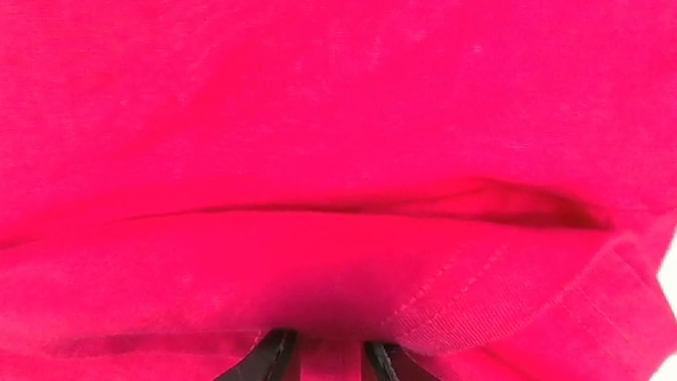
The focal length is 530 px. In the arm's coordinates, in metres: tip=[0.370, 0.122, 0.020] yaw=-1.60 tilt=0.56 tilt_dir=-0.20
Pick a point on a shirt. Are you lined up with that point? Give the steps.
Shirt: at (296, 275)
Spot straight below the gripper: (328, 332)
Offset right in the image ≈ -0.009 m
Offset up in the image ≈ 0.018 m
Image right, in the arm's axes = (cos(yaw), sin(yaw)) = (cos(-1.60), sin(-1.60)) = (-0.029, -1.000)
Image up, in the arm's axes = (-sin(yaw), cos(yaw)) = (1.000, -0.029)
Move = offset right × image right + offset up × image up = -0.009 × (-0.029, -1.000) + 0.018 × (1.000, -0.029) = (0.018, 0.008) m
New position = tip + move = (0.370, 0.122) + (0.018, 0.008) = (0.388, 0.130) m
Distance to move = √(0.018² + 0.008²) = 0.01970 m
Lined up (within 0.02 m)? 0.01970 < 0.02, so yes
